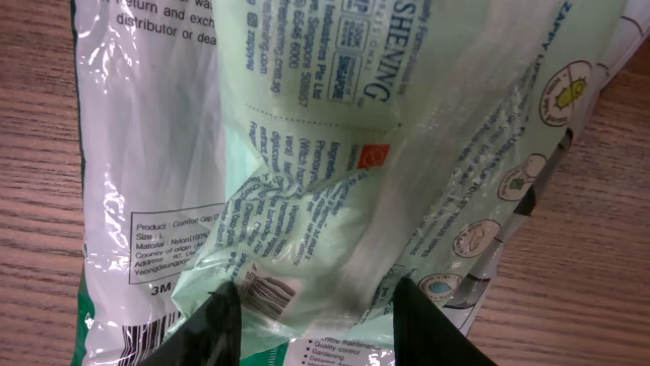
From where the picture was taken, the dark barcode strip located at (269, 295) is about 82 millimeters away.
A gripper closing on the dark barcode strip located at (269, 295) needs an opening of about 11 millimeters.
